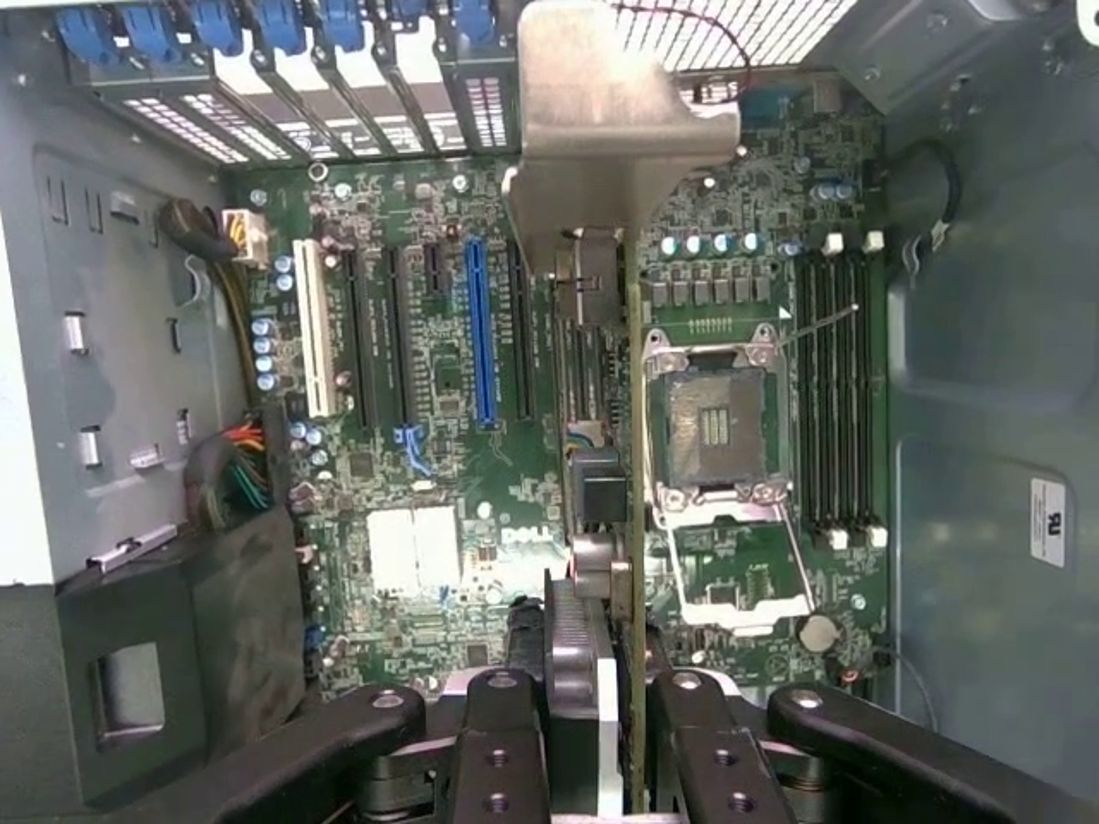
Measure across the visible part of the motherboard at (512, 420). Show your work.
Actual size ≈ 30.4 cm
Edge pixels: (290, 448), (883, 374)
Apparent size = √((883 - 290)² + (448 - 374)²) = 598 px
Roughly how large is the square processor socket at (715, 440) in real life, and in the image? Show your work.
Actual size ≈ 5.9 cm
Edge pixels: (714, 372), (716, 487)
Apparent size = √((716 - 714)² + (487 - 372)²) = 115 px
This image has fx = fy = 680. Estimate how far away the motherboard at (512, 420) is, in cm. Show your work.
Distance from the camera = focal length · actual size / apparent size = 680 · 30.4 / 598 = 34.6 cm
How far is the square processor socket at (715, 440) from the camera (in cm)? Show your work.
Distance from the camera = focal length · actual size / apparent size = 680 · 5.9 / 115 = 34.9 cm
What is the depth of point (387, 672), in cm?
35.9
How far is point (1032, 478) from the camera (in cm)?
24.9
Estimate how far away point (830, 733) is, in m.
0.092
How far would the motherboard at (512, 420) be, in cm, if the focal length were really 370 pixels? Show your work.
Distance from the camera = focal length · actual size / apparent size = 370 · 30.4 / 598 = 18.8 cm
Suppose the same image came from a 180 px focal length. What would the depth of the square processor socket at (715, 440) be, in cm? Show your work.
Distance from the camera = focal length · actual size / apparent size = 180 · 5.9 / 115 = 9.2 cm
